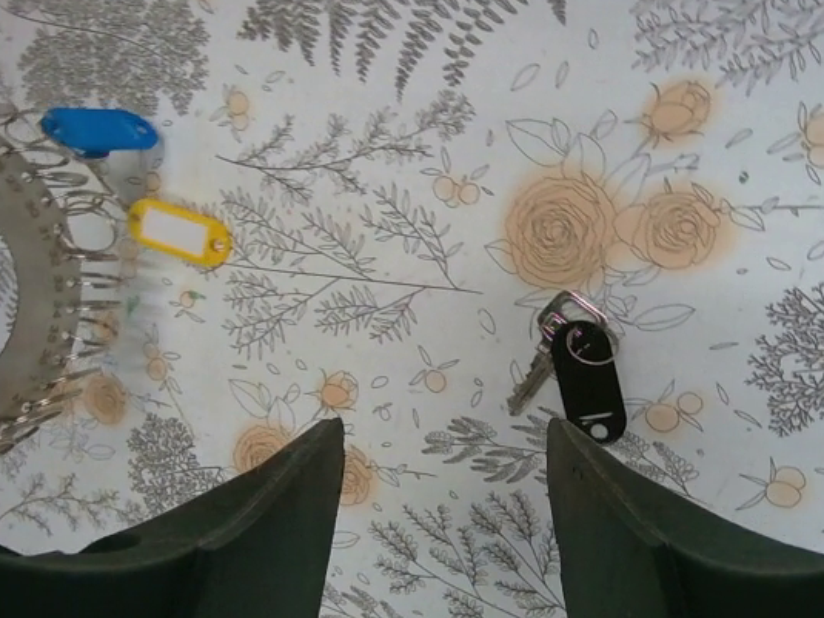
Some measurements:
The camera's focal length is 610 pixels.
Prompt: As seen in the picture, which way should the gripper move horizontally to close the gap between itself and the yellow tag at (196, 238)?
Response: Left.

Prompt: Would the gripper need to travel left to come in line with the blue tag at (94, 133), which stays still? Yes or no?
Response: Yes.

Prompt: in the photo, does the yellow tag at (196, 238) have to go down or up to get to the blue tag at (94, 133)?
Response: Up.

Prompt: Would the fingertips stop short of the yellow tag at (196, 238) with the gripper advancing 3 inches? Yes or no?
Response: Yes.

